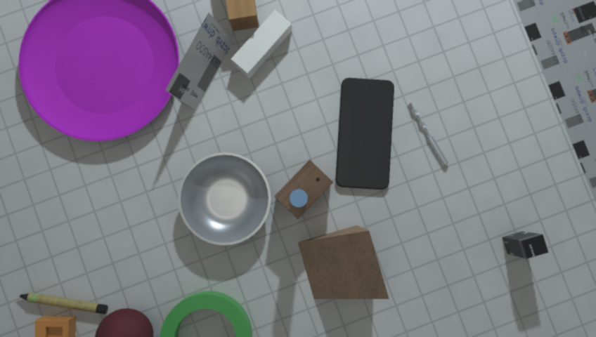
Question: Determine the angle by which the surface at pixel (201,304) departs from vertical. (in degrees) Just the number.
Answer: 90

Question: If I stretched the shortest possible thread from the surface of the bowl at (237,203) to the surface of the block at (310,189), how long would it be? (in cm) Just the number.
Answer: 0.5

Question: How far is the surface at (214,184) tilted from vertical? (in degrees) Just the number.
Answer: 88

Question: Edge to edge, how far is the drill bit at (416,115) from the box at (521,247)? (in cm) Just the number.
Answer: 11.6

